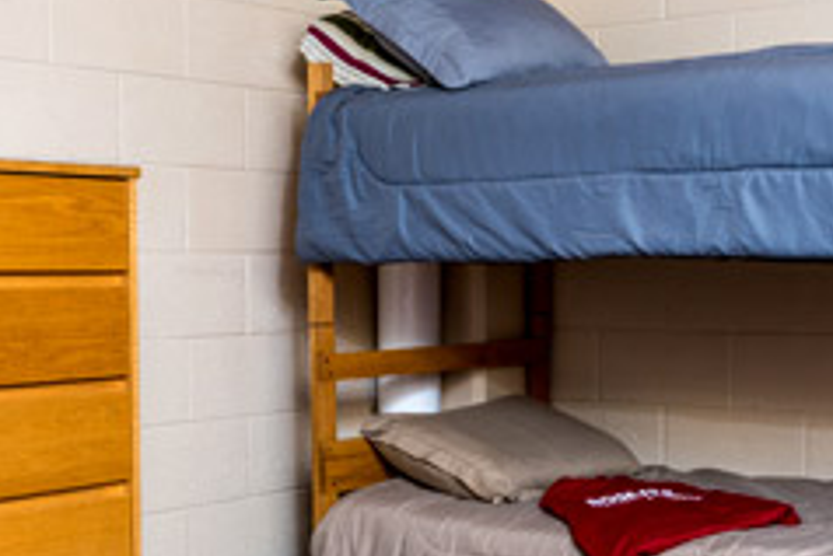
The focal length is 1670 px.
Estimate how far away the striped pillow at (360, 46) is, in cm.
318.6
